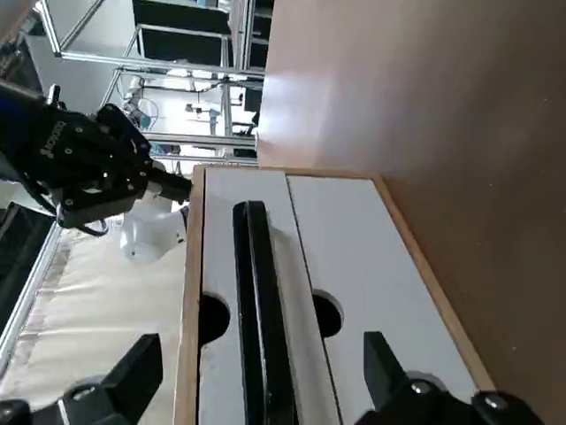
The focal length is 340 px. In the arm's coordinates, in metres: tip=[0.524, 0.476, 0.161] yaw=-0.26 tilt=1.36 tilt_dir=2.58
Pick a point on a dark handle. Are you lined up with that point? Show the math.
Dark handle: pixel (268, 380)
Where the gripper would land if it went straight down: (555, 320)
Error right in the image: about -0.025 m
Error up in the image: about -0.027 m
Image right, in the arm's axes = (cos(yaw), sin(yaw)) = (cos(-0.26), sin(-0.26)) = (0.966, -0.257)
Image up, in the arm's axes = (-sin(yaw), cos(yaw)) = (0.257, 0.966)
Move = error right * image right + error up * image up = -0.025 * (0.966, -0.257) + (-0.027) * (0.257, 0.966) = (-0.031, -0.020) m
New position = tip + move = (0.524, 0.476) + (-0.031, -0.020) = (0.493, 0.456) m
Length of the move = sqrt((-0.031)^2 + (-0.020)^2) = 0.037 m
Lined up (within 0.02 m)? 0.037 >= 0.02, so no
